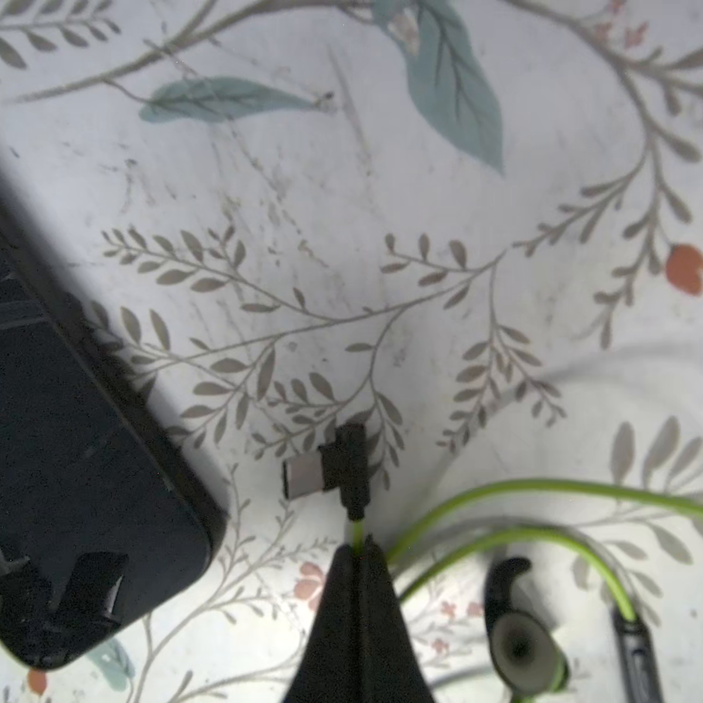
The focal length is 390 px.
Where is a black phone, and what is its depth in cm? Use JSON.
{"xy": [15, 452], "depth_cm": 9.7}
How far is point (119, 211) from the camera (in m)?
0.093
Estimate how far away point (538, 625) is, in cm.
8.7
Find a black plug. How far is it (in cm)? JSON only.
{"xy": [331, 467], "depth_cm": 9.2}
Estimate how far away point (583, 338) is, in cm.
8.6
